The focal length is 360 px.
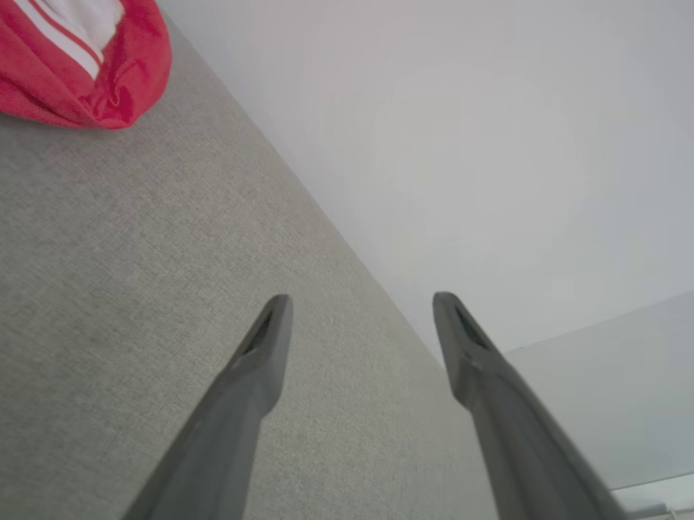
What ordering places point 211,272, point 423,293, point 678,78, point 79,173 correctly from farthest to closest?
point 423,293
point 678,78
point 211,272
point 79,173

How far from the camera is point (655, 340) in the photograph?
0.814 meters

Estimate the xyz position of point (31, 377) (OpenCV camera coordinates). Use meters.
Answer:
(-0.125, 0.047, 0.143)

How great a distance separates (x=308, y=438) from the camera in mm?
241

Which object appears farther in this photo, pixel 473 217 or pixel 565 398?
pixel 565 398

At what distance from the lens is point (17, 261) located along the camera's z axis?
0.153 metres

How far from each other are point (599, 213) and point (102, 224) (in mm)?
674

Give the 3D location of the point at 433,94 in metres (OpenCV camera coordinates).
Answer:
(0.122, -0.235, 0.490)

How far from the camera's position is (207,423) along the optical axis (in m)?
0.066

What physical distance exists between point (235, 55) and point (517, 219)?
51.2cm

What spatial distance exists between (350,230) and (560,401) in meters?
0.837

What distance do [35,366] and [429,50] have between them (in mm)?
505

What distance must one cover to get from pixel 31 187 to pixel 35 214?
1.4 centimetres

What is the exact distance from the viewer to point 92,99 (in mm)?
182

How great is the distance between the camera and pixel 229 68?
0.507 m

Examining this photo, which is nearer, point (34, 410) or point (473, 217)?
point (34, 410)

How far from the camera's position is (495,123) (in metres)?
0.504

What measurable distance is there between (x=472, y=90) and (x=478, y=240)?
0.853ft

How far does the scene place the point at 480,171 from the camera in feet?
1.814

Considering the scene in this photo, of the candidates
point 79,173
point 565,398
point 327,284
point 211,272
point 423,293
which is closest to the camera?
point 79,173

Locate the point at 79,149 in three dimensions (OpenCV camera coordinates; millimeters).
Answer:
(-147, -61, 197)

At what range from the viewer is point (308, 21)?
457 mm

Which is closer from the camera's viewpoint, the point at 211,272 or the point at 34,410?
the point at 34,410
